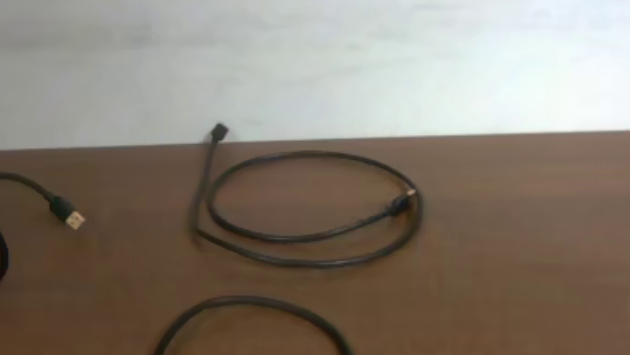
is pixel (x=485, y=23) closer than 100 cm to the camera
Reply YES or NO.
YES
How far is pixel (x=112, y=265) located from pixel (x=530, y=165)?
41.4 cm
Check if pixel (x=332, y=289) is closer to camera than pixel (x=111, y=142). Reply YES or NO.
YES
